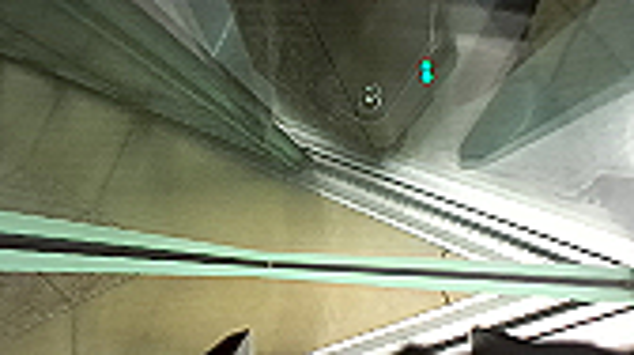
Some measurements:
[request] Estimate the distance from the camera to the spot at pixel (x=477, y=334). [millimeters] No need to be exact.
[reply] 118 mm
